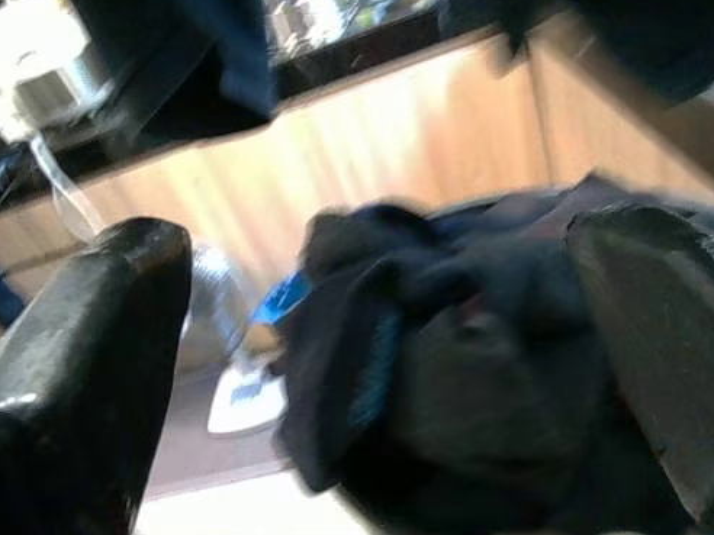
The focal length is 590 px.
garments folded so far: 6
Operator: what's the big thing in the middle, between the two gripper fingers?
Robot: It's a bunched-up pile of dark clothes or fabric.
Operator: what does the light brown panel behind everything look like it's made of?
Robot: Wood, or a wood-look board
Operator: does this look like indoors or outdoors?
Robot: Indoors
Operator: Work out how far the clothes @ (463, 384) is from the camera's viewpoint.
Robot: 0.218 meters.
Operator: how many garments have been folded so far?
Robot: 6 garments
Operator: Tell me the distance from the camera to the point at (454, 280).
Robot: 0.245 meters.
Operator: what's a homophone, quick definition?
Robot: It's a word that sounds the same as another word but has a different meaning, like 'pair' and 'pear'.
Operator: How far off is the point at (343, 128) from whoever took this picture?
Robot: 1.184 meters.
